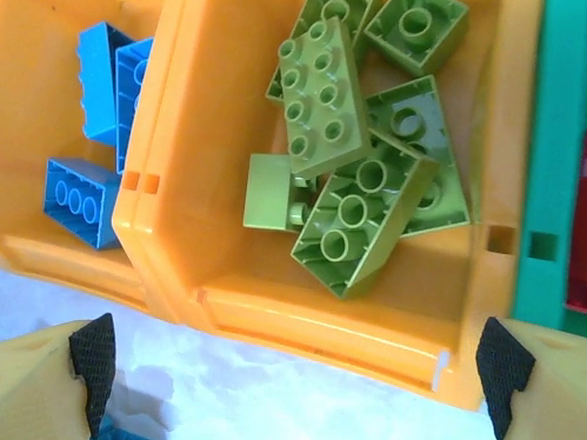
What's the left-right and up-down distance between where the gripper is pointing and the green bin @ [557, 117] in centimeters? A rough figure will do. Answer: In the plane normal to the approach direction, the tool must move to align with the green bin @ [557, 117] by 7 centimetres to the right and 3 centimetres up.
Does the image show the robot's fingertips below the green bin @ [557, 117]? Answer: Yes.
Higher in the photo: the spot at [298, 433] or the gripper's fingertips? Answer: In the photo, the gripper's fingertips appear higher than the spot at [298, 433].
